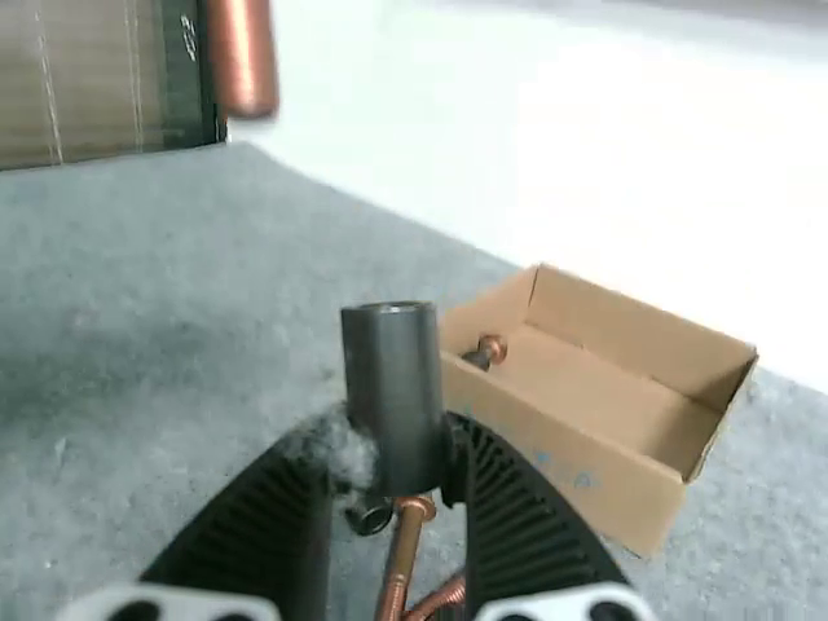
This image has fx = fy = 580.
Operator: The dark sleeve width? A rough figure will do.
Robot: 2 cm
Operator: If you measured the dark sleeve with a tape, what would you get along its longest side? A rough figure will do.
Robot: 4 cm
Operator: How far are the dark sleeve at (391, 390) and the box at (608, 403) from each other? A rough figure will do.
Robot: 28 cm
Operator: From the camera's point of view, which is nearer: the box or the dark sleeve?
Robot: the dark sleeve
